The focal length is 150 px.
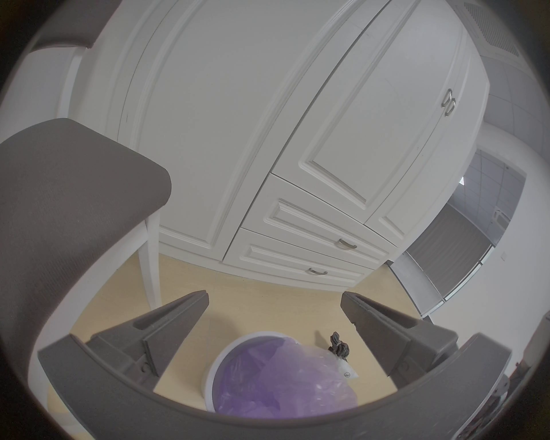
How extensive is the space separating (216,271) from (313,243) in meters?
0.40

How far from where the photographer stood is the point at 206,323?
0.39m

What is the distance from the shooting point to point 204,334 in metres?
0.36

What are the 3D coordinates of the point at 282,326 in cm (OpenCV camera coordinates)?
(3.0, 41.6, 50.6)

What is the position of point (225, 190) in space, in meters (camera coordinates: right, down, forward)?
(-0.126, -0.076, 0.362)

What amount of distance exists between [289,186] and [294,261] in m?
0.32

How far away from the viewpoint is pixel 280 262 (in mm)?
558

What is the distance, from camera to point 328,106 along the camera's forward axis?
0.27 m

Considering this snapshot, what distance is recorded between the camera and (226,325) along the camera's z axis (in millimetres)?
416

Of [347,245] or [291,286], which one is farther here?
[291,286]

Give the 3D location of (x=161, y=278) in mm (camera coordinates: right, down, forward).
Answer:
(-389, 197, 413)

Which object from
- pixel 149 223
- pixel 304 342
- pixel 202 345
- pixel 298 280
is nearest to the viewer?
pixel 149 223

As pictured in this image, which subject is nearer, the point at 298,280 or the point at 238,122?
the point at 238,122

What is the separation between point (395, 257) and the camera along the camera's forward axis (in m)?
1.88

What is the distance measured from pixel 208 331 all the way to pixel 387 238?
0.80m

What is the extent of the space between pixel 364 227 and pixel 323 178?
0.918 feet

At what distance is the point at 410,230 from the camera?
584 mm

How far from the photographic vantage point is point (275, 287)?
652 millimetres

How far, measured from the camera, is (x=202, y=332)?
0.36 m

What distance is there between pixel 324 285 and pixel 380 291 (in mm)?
907

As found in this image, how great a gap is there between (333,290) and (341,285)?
65 mm

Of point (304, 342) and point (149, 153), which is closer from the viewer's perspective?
point (149, 153)

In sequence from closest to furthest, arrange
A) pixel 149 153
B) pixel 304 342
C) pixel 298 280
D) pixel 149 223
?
pixel 149 223 < pixel 149 153 < pixel 304 342 < pixel 298 280
